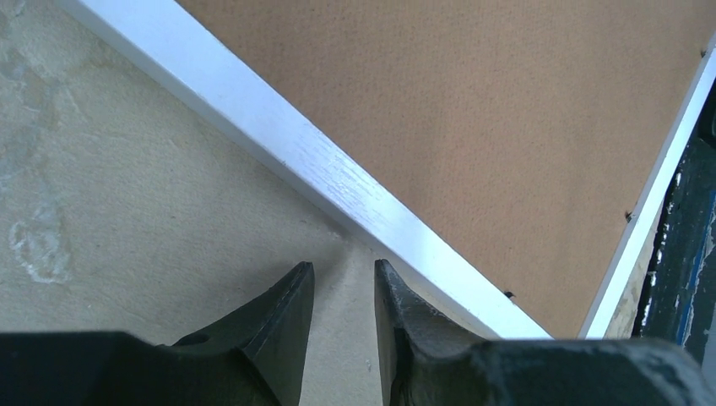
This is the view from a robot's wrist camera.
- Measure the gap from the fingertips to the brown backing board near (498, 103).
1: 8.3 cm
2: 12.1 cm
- 2
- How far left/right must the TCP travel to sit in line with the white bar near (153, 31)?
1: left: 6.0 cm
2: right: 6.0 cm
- 1
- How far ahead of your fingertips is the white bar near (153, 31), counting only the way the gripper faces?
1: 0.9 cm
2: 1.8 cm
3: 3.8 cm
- 3
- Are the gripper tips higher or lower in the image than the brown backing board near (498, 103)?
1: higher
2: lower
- 2
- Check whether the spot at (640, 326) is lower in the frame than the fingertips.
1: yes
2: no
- 1
